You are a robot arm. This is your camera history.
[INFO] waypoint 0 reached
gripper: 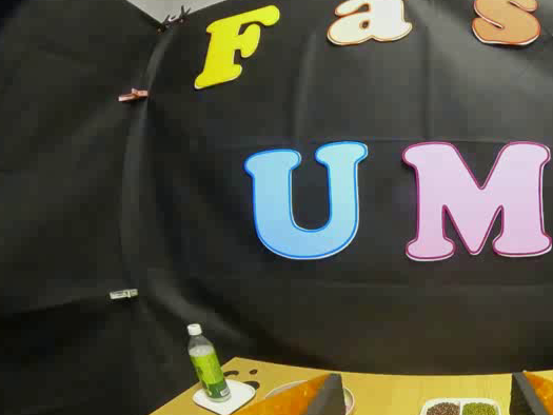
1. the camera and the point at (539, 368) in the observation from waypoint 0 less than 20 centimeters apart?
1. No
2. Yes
1. No
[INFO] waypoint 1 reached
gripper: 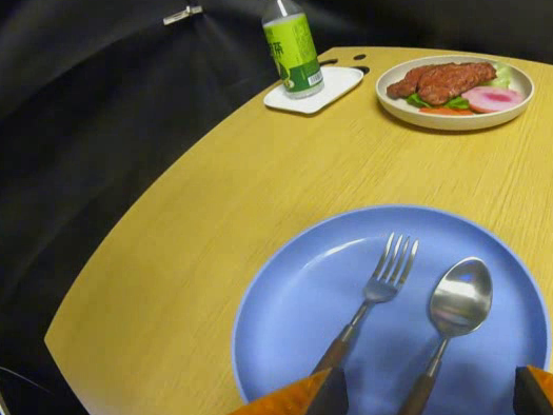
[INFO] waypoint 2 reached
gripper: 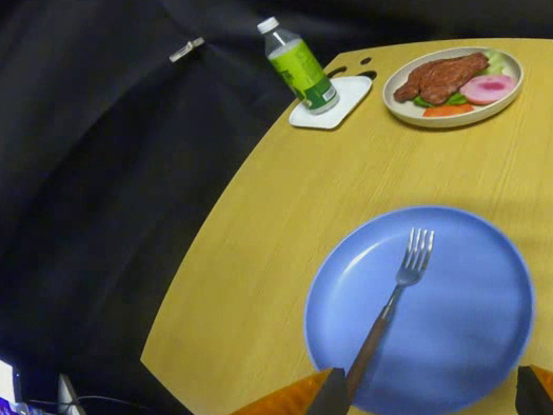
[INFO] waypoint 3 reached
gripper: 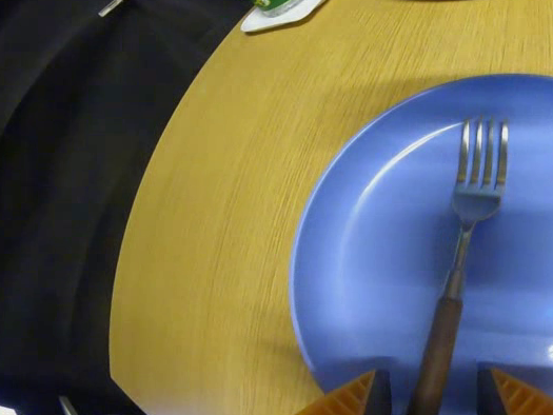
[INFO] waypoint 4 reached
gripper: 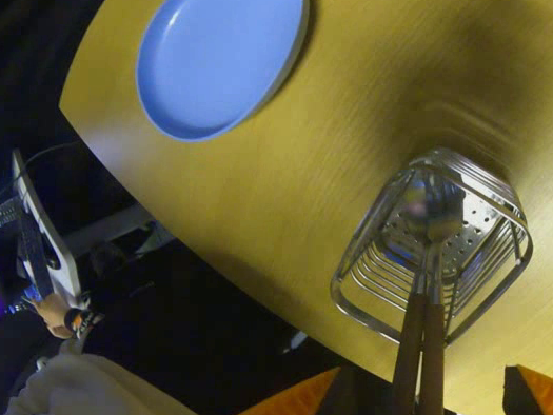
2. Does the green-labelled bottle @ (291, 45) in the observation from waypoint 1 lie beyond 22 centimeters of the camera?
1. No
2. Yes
2. Yes
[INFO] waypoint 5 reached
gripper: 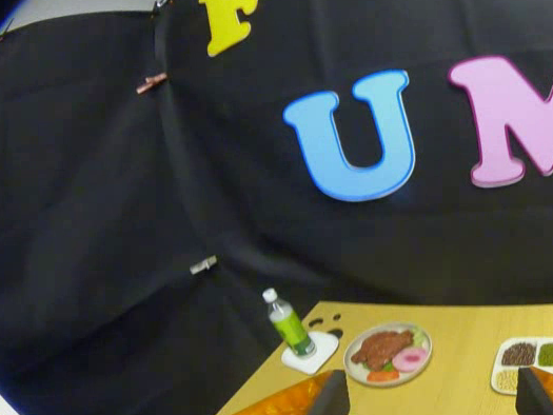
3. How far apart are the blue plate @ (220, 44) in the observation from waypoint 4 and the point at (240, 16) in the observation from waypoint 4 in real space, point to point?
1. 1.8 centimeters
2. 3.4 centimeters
2. 3.4 centimeters
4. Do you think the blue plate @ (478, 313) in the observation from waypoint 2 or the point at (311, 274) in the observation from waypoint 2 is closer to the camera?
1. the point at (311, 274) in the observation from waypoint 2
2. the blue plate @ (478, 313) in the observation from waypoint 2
2. the blue plate @ (478, 313) in the observation from waypoint 2
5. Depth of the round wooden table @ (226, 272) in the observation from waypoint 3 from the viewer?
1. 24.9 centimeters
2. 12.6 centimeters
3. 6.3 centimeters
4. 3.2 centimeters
1. 24.9 centimeters
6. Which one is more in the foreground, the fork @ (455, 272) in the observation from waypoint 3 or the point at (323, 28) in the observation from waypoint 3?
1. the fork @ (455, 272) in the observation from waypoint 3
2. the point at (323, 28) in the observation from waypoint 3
1. the fork @ (455, 272) in the observation from waypoint 3
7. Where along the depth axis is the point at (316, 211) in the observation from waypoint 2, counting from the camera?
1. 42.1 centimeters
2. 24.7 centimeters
1. 42.1 centimeters
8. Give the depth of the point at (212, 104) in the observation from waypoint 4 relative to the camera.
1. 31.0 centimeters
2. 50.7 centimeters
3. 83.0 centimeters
1. 31.0 centimeters
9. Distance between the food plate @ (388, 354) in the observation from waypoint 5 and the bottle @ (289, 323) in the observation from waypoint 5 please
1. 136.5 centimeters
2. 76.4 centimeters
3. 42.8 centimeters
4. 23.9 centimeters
4. 23.9 centimeters
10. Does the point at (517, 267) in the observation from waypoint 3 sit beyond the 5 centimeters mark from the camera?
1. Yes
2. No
1. Yes
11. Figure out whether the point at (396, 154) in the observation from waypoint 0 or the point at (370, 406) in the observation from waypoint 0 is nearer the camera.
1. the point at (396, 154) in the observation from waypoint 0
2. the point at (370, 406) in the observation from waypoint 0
2. the point at (370, 406) in the observation from waypoint 0
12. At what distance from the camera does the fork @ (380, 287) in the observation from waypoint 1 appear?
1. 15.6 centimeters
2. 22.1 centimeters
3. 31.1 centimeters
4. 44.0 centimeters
2. 22.1 centimeters
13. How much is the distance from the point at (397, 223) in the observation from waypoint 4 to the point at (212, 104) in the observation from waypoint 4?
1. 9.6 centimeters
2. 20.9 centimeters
2. 20.9 centimeters
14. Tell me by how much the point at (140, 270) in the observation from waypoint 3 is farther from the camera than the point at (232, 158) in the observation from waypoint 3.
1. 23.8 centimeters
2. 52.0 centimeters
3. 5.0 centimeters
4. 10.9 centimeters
3. 5.0 centimeters
